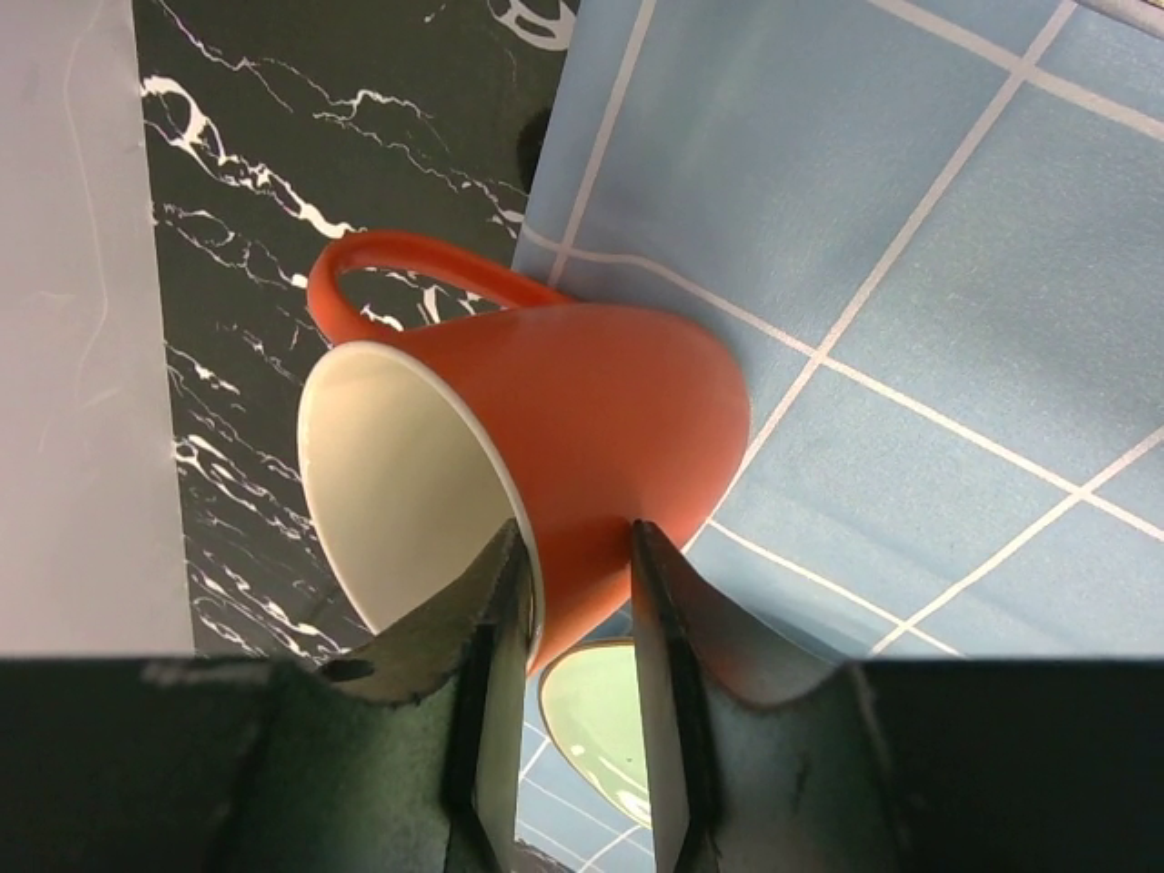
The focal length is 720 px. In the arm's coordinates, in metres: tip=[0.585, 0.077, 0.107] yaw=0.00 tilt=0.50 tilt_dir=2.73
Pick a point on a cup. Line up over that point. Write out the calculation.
Cup: at (564, 417)
Spot straight below the gripper: (706, 354)
Gap right in the picture ≈ -0.006 m
Gap up in the picture ≈ 0.025 m, ignoring height (the point only appears below the landing spot because of the viewpoint)
Picture right, in the arm's axes = (cos(yaw), sin(yaw)) = (cos(0.00), sin(0.00)) = (1.000, 0.000)
Picture up, in the arm's axes = (-sin(yaw), cos(yaw)) = (0.000, 1.000)
Move = gap right × picture right + gap up × picture up = -0.006 × (1.000, 0.000) + 0.025 × (0.000, 1.000) = (-0.006, 0.025) m
New position = tip + move = (0.585, 0.077) + (-0.006, 0.025) = (0.579, 0.102) m
Length of the move = √((-0.006)² + 0.025²) = 0.026 m
Already lined up (within 0.02 m)? 0.026 ≥ 0.02, so no
